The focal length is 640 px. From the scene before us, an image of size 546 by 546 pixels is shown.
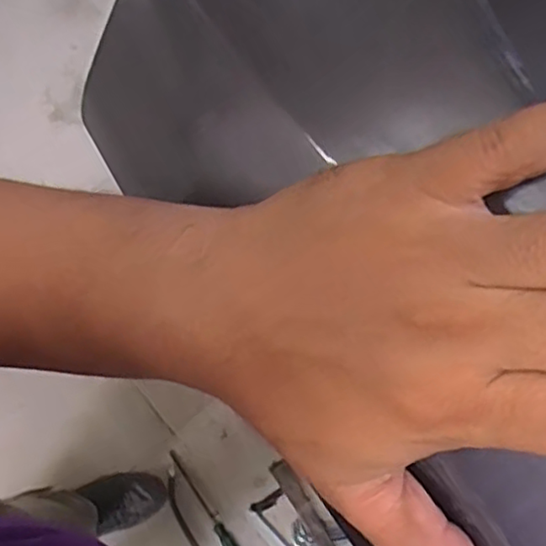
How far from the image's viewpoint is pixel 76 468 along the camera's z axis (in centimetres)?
128.8

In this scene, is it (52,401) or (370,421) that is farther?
(52,401)

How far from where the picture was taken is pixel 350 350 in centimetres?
18.5

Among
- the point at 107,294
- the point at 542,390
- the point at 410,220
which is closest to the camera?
the point at 542,390

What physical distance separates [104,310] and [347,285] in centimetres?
8.0

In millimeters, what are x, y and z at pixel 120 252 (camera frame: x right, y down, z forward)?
(-51, -7, 211)

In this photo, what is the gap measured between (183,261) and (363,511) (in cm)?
9.9

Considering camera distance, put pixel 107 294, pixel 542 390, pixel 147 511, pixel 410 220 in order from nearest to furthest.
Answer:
pixel 542 390, pixel 410 220, pixel 107 294, pixel 147 511

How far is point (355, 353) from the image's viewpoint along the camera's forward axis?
0.184m

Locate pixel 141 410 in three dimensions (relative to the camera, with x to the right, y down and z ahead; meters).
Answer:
(-0.276, 0.288, 1.340)

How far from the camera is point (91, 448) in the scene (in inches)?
51.46

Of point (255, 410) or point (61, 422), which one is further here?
point (61, 422)

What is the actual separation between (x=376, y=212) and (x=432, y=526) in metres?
0.102

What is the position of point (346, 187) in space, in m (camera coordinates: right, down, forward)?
(0.023, -0.027, 0.200)

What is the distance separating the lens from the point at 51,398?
1.328m

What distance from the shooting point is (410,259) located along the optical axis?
184mm

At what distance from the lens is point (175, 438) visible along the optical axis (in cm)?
133.3

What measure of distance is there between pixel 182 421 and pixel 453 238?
122.7 centimetres

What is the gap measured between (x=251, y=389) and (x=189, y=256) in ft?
0.154

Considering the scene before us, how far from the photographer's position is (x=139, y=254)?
210mm

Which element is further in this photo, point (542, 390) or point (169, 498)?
point (169, 498)

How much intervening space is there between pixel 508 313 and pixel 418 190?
4.4 centimetres

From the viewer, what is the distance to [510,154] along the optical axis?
176mm
